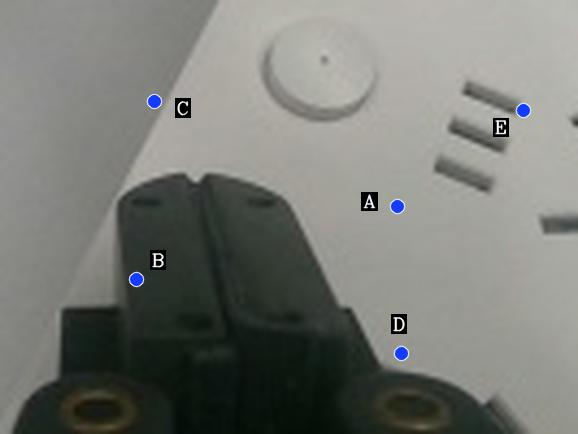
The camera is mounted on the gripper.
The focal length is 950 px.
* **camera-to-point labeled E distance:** 0.135 m
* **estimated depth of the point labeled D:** 0.118 m
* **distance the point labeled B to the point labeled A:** 0.052 m
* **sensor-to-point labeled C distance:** 0.160 m
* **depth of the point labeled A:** 0.126 m
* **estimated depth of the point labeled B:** 0.082 m
